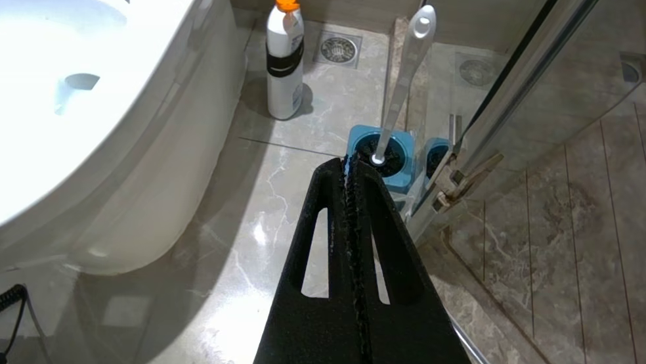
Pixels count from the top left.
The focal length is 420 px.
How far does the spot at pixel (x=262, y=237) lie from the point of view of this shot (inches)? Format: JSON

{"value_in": 28.9}

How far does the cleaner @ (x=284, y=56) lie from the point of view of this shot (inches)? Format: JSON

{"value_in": 27.6}

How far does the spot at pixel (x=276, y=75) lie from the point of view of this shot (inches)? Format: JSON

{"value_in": 29.3}

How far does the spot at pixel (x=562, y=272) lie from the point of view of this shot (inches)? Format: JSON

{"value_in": 28.5}

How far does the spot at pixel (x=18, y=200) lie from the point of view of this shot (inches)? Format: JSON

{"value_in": 12.6}

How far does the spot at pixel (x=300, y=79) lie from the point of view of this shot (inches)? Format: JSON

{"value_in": 30.8}

